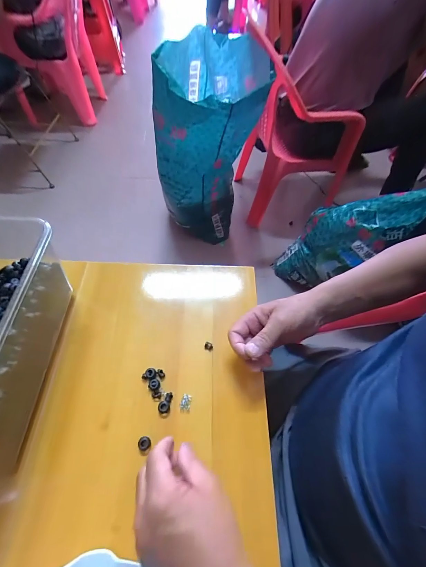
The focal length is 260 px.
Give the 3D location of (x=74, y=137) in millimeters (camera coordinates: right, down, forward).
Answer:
(-766, -806, 1440)

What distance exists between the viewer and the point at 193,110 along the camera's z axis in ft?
2.115

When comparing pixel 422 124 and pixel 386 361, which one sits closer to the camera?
pixel 386 361

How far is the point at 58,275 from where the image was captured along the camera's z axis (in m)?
0.368

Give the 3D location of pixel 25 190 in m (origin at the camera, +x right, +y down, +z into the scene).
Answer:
(-0.943, -0.468, 1.316)

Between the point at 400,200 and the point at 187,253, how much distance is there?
81.4 centimetres

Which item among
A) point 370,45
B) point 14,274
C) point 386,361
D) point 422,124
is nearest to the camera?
point 386,361

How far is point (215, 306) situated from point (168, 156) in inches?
22.39

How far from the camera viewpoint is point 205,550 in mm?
204

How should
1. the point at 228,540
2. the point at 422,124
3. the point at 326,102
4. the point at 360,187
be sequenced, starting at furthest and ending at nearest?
1. the point at 360,187
2. the point at 422,124
3. the point at 326,102
4. the point at 228,540

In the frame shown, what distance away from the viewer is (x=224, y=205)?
106.1cm

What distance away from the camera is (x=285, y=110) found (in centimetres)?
94.5

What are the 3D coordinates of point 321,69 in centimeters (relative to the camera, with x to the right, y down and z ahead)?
(32.5, -64.6, 78.7)

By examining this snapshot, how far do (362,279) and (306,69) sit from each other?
78.6cm

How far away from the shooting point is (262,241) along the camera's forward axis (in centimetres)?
117.3

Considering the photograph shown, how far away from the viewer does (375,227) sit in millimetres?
716

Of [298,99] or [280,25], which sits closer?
[298,99]

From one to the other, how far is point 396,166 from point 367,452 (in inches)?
46.09

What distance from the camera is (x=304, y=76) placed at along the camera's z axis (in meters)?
0.809

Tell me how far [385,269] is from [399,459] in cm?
24.1

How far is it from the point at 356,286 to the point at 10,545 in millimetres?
537

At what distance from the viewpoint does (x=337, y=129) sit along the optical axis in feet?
3.162

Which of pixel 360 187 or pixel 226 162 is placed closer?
pixel 226 162
